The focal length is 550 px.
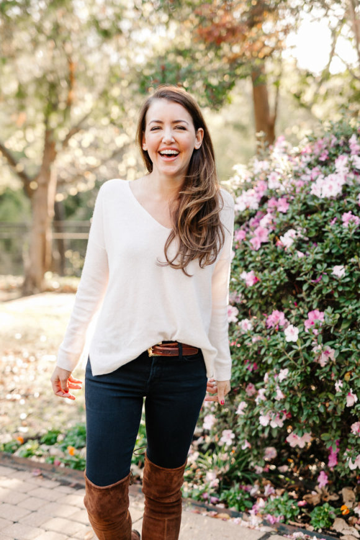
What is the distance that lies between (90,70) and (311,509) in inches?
402

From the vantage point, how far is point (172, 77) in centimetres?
604

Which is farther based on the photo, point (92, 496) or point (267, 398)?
point (267, 398)

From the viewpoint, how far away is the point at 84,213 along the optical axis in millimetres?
22859

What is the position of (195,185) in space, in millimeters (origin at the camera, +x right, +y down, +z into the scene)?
(60, -332, 2145)

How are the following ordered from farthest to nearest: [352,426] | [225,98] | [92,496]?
[225,98], [352,426], [92,496]

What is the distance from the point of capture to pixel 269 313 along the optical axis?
10.2 ft

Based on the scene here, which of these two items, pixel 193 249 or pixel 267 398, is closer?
pixel 193 249

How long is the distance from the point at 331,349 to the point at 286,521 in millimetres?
983

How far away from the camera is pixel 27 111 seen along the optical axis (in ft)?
39.4

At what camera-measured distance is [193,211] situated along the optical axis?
2051 millimetres

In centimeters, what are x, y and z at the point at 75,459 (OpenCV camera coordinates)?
(-72, 130, 376)

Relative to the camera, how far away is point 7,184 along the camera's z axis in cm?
1964

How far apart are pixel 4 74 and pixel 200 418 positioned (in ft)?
31.7

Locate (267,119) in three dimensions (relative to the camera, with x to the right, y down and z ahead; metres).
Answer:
(1.25, -2.15, 7.84)

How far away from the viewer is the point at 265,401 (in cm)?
297

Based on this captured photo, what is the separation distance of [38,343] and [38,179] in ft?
21.1

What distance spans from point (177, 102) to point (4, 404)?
389 cm

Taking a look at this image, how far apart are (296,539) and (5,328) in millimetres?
6452

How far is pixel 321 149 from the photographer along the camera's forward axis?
3342mm

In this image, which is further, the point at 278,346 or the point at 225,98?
the point at 225,98

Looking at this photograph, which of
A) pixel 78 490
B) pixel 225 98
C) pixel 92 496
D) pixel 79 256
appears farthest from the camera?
pixel 79 256

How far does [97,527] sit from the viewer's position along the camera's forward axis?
204cm
